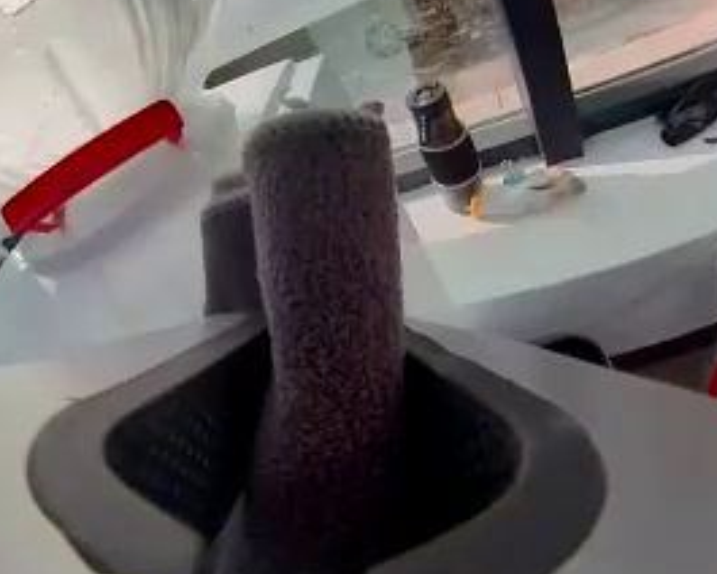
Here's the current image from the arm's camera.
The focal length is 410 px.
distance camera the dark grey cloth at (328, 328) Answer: That's 8.8 cm.
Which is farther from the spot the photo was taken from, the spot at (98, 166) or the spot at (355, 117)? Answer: It's the spot at (98, 166).
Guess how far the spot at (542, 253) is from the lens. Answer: 65.8 cm or so.
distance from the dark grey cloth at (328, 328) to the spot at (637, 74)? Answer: Best guess: 89.2 cm.
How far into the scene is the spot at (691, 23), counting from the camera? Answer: That's 61.2 cm.
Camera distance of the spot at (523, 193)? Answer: 71.6 cm, roughly.
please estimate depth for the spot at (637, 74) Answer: 65.8 cm.
